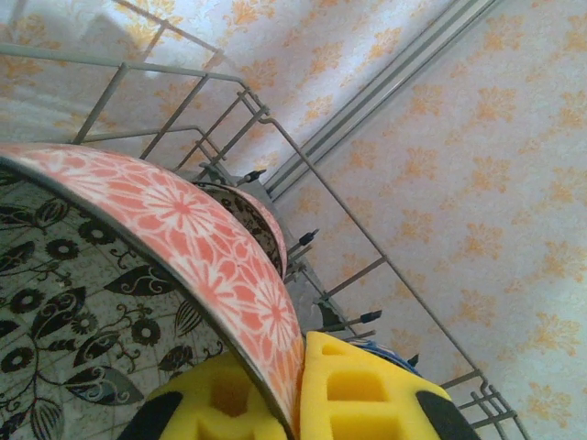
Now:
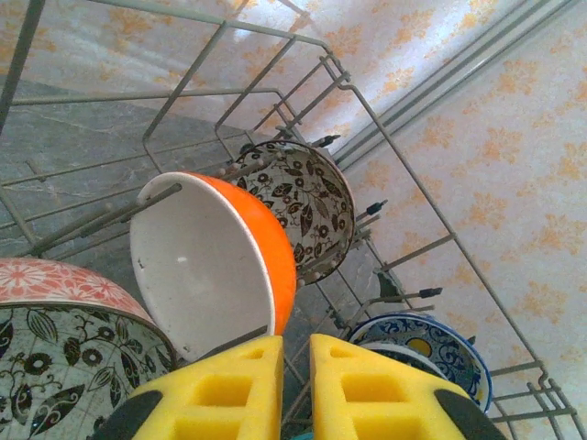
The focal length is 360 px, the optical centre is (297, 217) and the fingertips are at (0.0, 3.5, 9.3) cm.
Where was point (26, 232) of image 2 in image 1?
out of view
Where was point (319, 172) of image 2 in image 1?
[249, 209]
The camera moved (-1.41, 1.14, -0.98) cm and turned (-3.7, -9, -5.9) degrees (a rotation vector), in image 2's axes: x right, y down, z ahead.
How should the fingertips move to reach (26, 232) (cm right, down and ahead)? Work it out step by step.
In image 1: out of view, so can't triangulate
Depth by eye ≈ 23.1 cm
Right of the camera ≈ -17.6 cm
Down from the camera ≈ 1.0 cm
From the fingertips = (right, down, depth) − fingertips = (-17.6, 1.0, 23.1) − (0.0, 3.5, 9.3) = (-17.6, -2.5, 13.8) cm
If I closed now, would that point be between the fingertips? no
